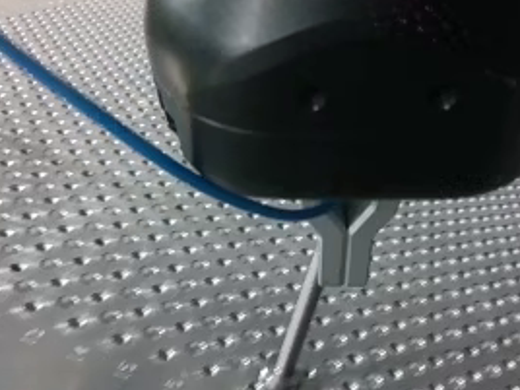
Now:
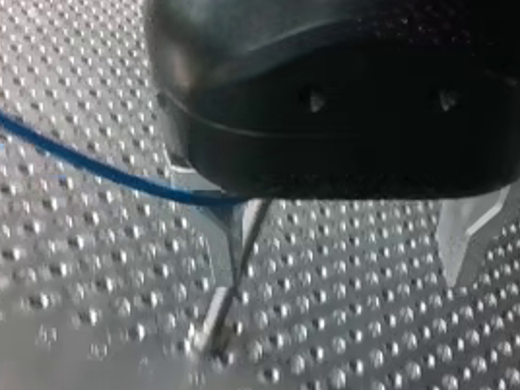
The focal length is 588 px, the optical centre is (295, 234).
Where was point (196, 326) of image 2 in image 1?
[268, 368]
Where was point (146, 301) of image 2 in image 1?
[221, 343]
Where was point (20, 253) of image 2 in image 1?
[108, 296]
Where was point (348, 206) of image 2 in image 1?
[427, 262]
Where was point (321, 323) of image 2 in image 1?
[397, 371]
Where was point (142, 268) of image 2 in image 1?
[219, 313]
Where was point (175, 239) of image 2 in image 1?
[252, 288]
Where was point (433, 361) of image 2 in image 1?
out of view
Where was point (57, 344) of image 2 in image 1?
[133, 377]
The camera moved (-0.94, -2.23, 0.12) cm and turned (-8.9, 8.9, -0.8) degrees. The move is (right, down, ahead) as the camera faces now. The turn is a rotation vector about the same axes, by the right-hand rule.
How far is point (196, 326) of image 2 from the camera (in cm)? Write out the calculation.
Same point in image 1: (268, 368)
Lens distortion: small
With the camera's turn undone = (268, 368) rotated by (8.9, -8.9, 0.8) degrees = (175, 275)
Shift in y = 275 - 326 = -51 px
Pixels from centre = 275 - 234 = 41 px
Depth = (focal length × move down - pixels from centre × move ahead) / shift = (588 × (-2.23) - 41 × 0.12) / (-51) = (-1311.24 - 4.92) / (-51) = -1316.16 / (-51) = 25.8 cm
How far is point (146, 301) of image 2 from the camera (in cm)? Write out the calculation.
Same point in image 1: (221, 343)
Lens distortion: small
With the camera's turn undone = (221, 343) rotated by (8.9, -8.9, 0.8) degrees = (127, 251)
Shift in y = 251 - 301 = -50 px
Pixels from centre = 251 - 234 = 17 px
Depth = (focal length × move down - pixels from centre × move ahead) / shift = (588 × (-2.23) - 17 × 0.12) / (-50) = (-1311.24 - 2.04) / (-50) = -1313.28 / (-50) = 26.3 cm
